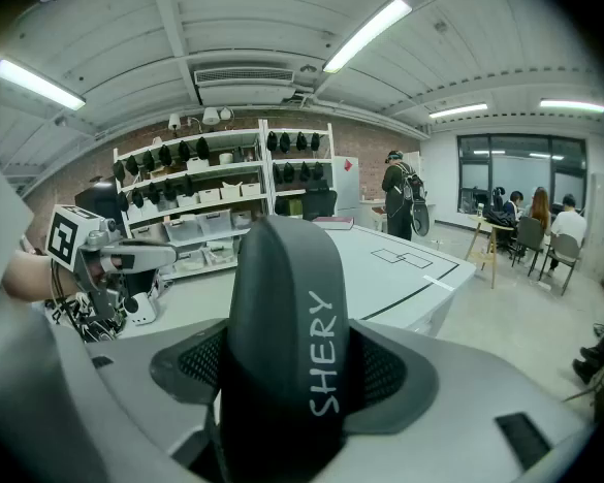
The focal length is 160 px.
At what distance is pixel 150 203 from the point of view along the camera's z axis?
1440 millimetres

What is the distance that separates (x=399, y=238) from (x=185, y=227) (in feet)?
7.17

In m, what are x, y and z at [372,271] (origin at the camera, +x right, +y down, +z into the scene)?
(0.184, 0.079, 0.388)

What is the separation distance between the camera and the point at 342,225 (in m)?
0.82

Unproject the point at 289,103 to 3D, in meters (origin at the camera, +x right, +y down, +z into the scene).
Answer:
(-0.175, -2.349, 2.150)

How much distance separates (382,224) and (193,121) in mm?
3846

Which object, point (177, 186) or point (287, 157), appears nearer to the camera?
point (177, 186)

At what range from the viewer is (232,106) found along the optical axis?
1843mm

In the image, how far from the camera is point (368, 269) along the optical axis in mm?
401

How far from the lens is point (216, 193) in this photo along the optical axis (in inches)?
69.68

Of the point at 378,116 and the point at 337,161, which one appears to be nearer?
the point at 337,161

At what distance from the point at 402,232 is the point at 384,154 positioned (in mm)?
2442

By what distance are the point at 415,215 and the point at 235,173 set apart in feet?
8.85

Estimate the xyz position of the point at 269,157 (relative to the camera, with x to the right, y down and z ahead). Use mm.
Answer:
(-401, -1089, 1847)

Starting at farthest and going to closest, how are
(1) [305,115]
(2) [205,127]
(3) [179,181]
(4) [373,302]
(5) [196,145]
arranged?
(1) [305,115], (2) [205,127], (3) [179,181], (5) [196,145], (4) [373,302]

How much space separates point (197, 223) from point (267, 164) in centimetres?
117.8

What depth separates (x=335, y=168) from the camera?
2201 mm

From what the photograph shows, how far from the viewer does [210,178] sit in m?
2.08

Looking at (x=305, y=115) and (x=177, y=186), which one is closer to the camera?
(x=177, y=186)

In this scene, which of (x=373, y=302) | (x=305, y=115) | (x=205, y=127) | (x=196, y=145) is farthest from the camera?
(x=305, y=115)

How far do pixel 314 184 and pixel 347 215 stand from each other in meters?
0.91

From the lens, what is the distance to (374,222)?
295.3 cm

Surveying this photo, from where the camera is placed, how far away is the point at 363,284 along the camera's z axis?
0.34 meters
